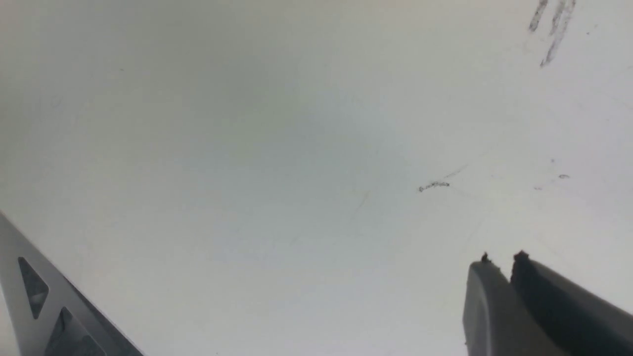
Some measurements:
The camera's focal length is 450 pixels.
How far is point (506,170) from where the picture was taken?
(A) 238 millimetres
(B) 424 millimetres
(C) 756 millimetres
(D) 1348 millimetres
(A) 238 millimetres
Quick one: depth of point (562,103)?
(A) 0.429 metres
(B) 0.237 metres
(B) 0.237 metres
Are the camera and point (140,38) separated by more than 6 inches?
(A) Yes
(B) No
(A) Yes
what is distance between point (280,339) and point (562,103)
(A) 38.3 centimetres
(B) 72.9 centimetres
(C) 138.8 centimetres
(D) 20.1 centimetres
(D) 20.1 centimetres
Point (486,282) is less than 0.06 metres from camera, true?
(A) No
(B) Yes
(A) No
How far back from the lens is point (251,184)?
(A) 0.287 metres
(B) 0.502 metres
(A) 0.287 metres
